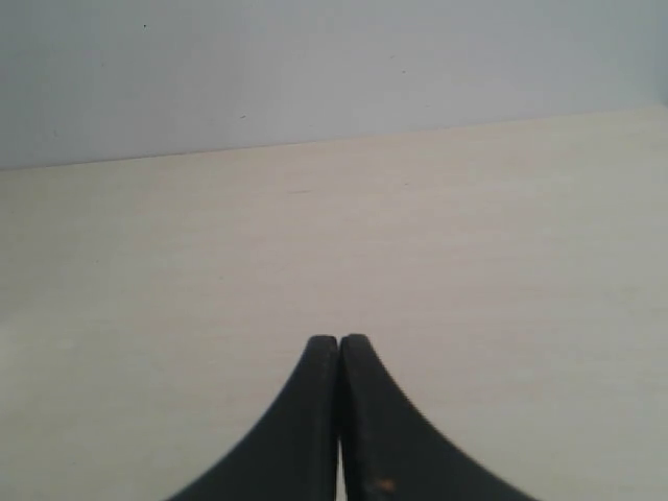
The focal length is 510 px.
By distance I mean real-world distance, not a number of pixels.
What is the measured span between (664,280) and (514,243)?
11.4cm

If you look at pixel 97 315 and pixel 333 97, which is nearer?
pixel 97 315

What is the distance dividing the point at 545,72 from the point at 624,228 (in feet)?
0.871

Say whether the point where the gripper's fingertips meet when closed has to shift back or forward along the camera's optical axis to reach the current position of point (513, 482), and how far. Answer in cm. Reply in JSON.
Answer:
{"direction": "forward", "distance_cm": 16.1}

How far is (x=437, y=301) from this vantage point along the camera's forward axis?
405 mm

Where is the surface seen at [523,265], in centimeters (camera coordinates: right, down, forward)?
(15.9, 3.0, 43.2)

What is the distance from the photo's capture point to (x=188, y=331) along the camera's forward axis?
1.320 ft

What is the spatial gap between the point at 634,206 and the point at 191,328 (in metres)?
0.416

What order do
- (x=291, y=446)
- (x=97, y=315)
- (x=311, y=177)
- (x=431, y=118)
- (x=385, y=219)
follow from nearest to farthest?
(x=291, y=446) < (x=97, y=315) < (x=385, y=219) < (x=311, y=177) < (x=431, y=118)

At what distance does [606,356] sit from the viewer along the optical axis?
34.6cm

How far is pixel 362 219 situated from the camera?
512 mm

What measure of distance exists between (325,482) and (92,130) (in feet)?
2.286

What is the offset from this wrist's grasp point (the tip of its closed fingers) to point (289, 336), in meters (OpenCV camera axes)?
(-0.034, 0.047, 0.268)

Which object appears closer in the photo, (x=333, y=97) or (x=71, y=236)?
(x=71, y=236)

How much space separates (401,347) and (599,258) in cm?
19.3

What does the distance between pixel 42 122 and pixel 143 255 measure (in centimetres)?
30.0

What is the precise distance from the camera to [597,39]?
624 mm

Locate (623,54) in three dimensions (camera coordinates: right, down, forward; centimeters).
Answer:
(35.6, -21.4, 63.4)

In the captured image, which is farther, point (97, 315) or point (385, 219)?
point (385, 219)

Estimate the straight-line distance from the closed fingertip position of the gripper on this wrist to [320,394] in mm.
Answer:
31

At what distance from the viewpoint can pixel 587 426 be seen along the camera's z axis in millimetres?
304

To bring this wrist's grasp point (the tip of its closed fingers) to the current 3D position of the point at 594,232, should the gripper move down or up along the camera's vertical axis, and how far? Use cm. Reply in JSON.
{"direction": "up", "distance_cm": 3.2}

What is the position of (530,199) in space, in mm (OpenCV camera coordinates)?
(198, -30, 515)

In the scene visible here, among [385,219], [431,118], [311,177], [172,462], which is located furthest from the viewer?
[431,118]

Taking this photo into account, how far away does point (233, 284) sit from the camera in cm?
44.6

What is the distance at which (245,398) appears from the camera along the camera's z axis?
0.344 metres

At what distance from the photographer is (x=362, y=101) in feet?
2.153
